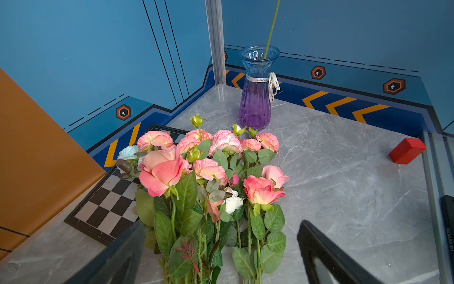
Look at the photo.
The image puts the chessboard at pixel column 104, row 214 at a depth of 350 millimetres.
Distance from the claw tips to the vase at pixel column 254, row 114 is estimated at 428 millimetres.
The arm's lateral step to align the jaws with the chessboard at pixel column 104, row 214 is 259 millimetres to the left.
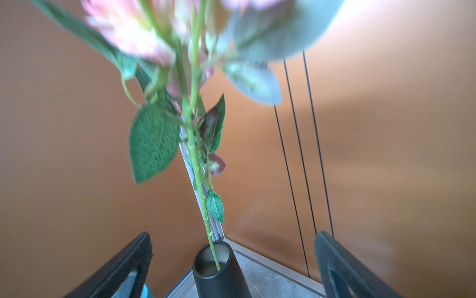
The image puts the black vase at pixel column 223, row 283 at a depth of 248 millimetres.
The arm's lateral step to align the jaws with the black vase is 14 millimetres to the left.
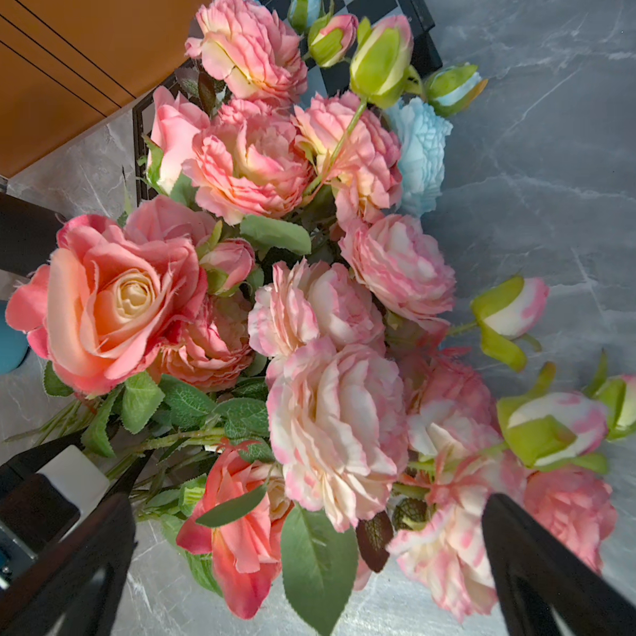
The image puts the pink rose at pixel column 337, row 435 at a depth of 142 millimetres.
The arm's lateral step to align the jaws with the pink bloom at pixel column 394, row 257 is 41 millimetres to the right.
